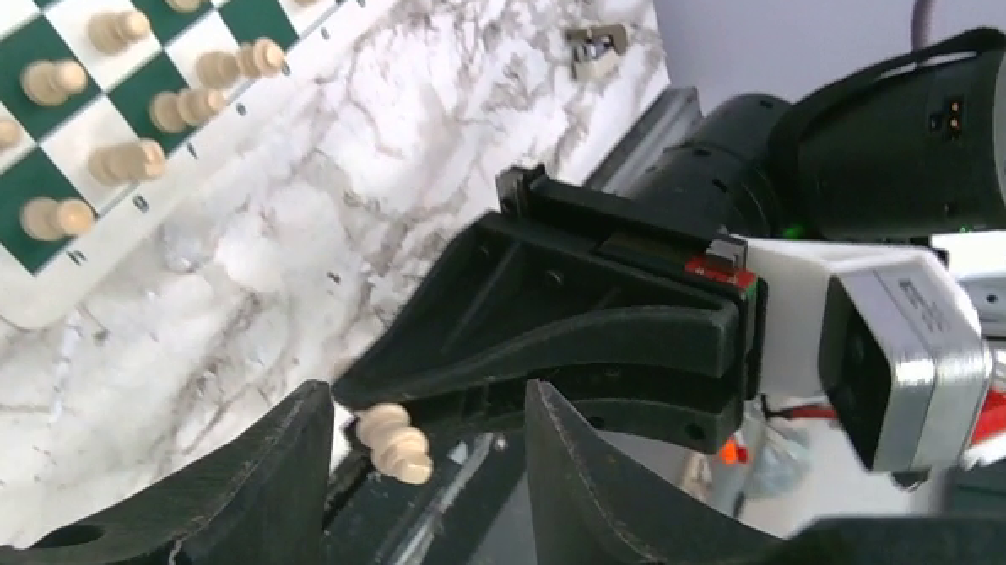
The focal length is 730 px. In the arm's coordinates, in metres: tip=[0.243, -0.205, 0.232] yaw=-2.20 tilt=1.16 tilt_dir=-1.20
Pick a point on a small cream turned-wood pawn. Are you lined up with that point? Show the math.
Small cream turned-wood pawn: at (54, 220)
Where the gripper would land, going straight down: (5, 355)
Offset right in the picture ≈ 0.005 m
Offset up in the picture ≈ 0.052 m
Picture right, in the arm's axes = (cos(yaw), sin(yaw)) = (cos(-2.20), sin(-2.20)) = (-0.589, -0.808)
Picture up, in the arm's axes = (-sin(yaw), cos(yaw)) = (0.808, -0.589)
Move = offset right × picture right + offset up × picture up = 0.005 × (-0.589, -0.808) + 0.052 × (0.808, -0.589) = (0.039, -0.035) m
Goal = tip + move = (0.243, -0.205) + (0.039, -0.035) = (0.282, -0.240) m
Distance to move = √(0.039² + (-0.035)²) = 0.052 m
Lined up (within 0.02 m)? 0.052 ≥ 0.02, so no
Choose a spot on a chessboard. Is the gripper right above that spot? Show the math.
Chessboard: at (31, 49)
Where the gripper would land, going straight down: (5, 355)
Offset right in the picture ≈ 0.006 m
Offset up in the picture ≈ 0.122 m
Picture right, in the arm's axes = (cos(yaw), sin(yaw)) = (cos(-2.20), sin(-2.20)) = (-0.589, -0.808)
Picture up, in the arm's axes = (-sin(yaw), cos(yaw)) = (0.808, -0.589)
Move = offset right × picture right + offset up × picture up = 0.006 × (-0.589, -0.808) + 0.122 × (0.808, -0.589) = (0.095, -0.077) m
Goal = tip + move = (0.243, -0.205) + (0.095, -0.077) = (0.338, -0.282) m
Distance to move = √(0.095² + (-0.077)²) = 0.122 m
Lined up (within 0.02 m)? 0.122 ≥ 0.02, so no
